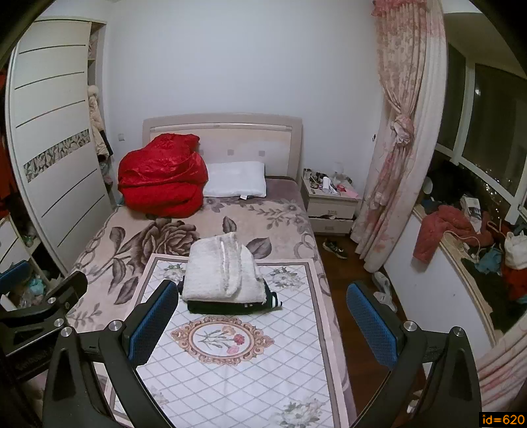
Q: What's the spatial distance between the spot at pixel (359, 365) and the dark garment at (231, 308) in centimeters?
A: 89.6 centimeters.
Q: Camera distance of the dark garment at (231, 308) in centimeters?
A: 74.6 centimeters.
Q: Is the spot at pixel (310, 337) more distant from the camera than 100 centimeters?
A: No.
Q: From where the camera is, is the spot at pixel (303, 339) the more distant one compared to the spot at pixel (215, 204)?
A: No.
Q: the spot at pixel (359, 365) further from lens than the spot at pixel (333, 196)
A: No.
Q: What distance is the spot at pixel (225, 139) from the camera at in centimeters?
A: 153.1 centimeters.
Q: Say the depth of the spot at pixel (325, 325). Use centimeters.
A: 71.7 centimeters.
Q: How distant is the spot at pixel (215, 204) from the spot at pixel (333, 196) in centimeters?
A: 93.0 centimeters.
